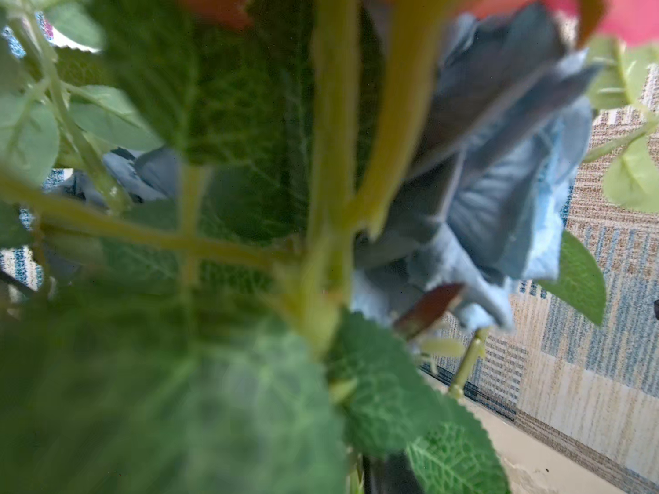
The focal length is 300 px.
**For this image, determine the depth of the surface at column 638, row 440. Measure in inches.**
About 16.6 in from the camera.

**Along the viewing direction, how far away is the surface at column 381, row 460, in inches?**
The camera is 2.6 in from the surface at column 381, row 460.

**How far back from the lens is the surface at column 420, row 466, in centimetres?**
That's 8.2 cm.

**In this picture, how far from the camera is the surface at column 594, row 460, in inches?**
Looks like 18.1 in.

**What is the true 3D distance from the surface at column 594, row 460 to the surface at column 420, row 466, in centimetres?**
~59.0 cm

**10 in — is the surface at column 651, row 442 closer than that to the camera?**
no

